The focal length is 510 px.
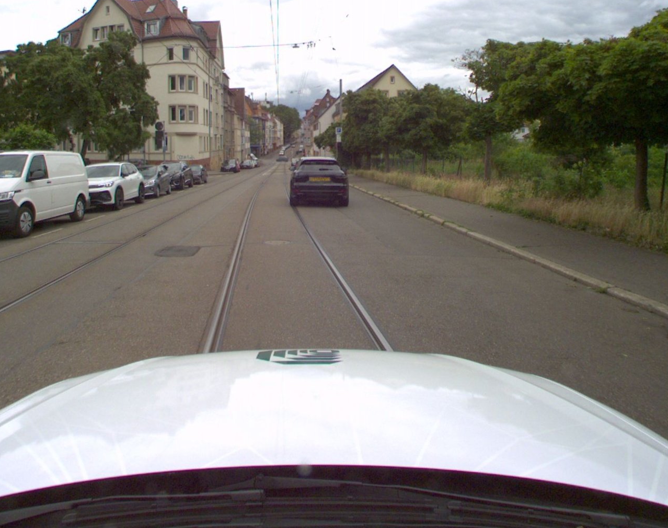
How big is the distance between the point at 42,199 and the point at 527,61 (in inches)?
454

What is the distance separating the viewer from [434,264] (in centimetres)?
795

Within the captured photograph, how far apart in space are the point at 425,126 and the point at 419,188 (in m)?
2.98

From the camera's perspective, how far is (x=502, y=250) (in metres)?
9.66

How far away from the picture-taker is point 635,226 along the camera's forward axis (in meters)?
9.77

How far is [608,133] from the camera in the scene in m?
9.98

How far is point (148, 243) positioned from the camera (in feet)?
30.8

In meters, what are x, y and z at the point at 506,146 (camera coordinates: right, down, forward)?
(15.36, -10.48, 45.72)

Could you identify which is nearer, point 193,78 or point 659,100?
point 659,100

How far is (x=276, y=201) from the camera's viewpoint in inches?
722

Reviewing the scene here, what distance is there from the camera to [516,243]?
32.4ft

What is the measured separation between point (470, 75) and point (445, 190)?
14.6 feet

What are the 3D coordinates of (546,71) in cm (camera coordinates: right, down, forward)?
(404, -362, 949)

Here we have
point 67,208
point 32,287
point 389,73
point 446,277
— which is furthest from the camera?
point 389,73

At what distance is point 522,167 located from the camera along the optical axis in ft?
52.9

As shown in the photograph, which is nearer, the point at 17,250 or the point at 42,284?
the point at 42,284

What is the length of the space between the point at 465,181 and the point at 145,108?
18.0 metres

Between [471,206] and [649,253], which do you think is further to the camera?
[471,206]

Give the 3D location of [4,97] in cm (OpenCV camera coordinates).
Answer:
(-2504, -1217, 3486)

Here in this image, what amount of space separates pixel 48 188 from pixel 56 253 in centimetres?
437

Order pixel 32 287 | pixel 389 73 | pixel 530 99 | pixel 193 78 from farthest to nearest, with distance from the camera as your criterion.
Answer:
pixel 389 73 → pixel 193 78 → pixel 530 99 → pixel 32 287

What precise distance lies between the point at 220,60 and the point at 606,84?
235ft

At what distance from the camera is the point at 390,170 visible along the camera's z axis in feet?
114
